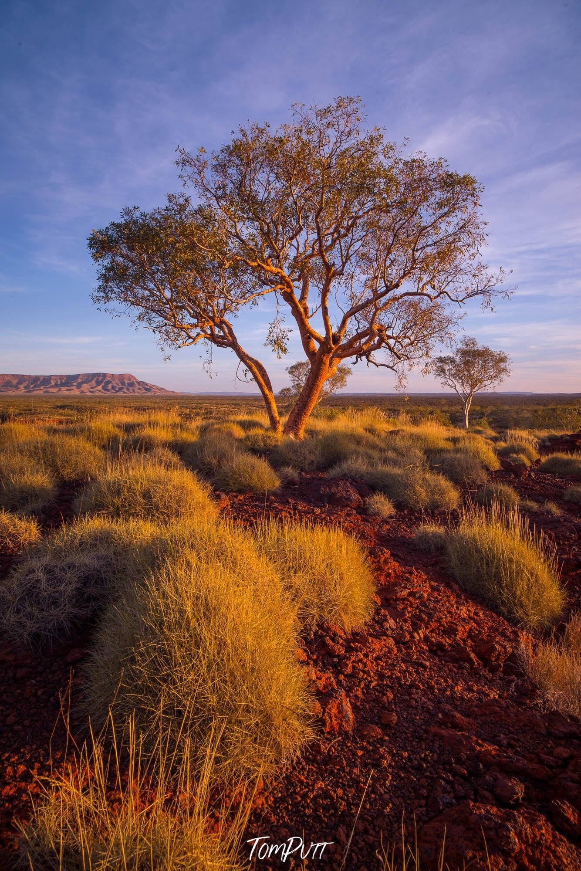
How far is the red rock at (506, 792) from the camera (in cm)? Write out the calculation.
Opposite edges: (492, 790), (524, 790)
True span ≈ 15.2 cm
Span in pixels = 524 − 492 = 32 px
Focal length ≈ 430 px
Distance = focal length × true span ÷ span in pixels = 430 × 15.2 ÷ 32 = 204.2 cm
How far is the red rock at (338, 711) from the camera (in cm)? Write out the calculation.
Opposite edges: (338, 689), (338, 732)
True span ≈ 25.5 cm
Span in pixels = 732 − 689 = 43 px
Distance = focal length × true span ÷ span in pixels = 430 × 25.5 ÷ 43 = 255.0 cm
